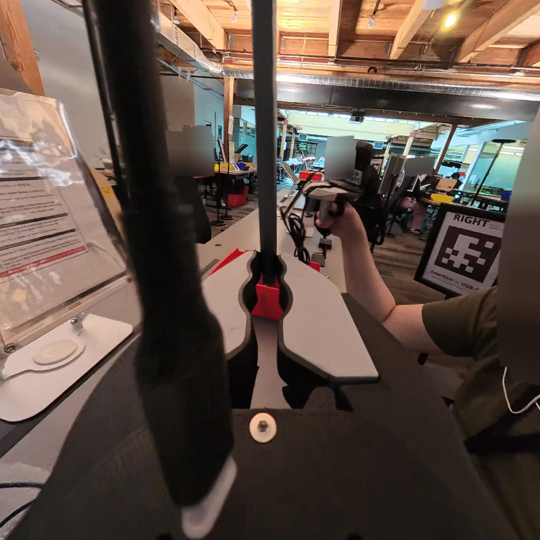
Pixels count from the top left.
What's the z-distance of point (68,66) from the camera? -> about 3.86 m
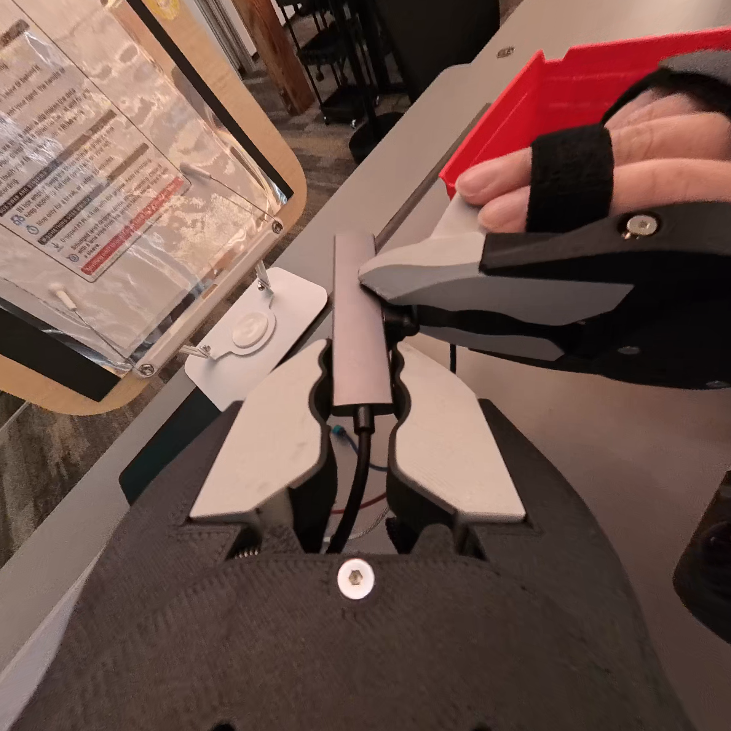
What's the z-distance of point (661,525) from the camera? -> about 0.22 m
